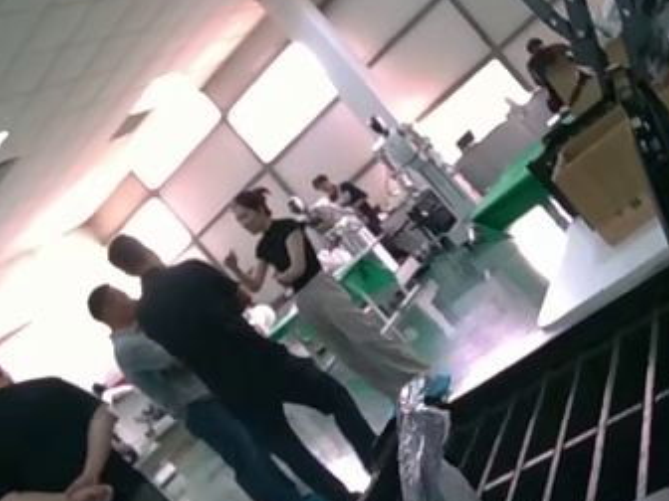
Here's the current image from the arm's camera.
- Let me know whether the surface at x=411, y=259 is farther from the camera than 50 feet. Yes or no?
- No
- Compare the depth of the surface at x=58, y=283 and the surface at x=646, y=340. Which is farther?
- The surface at x=58, y=283
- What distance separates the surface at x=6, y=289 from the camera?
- 25.4 feet
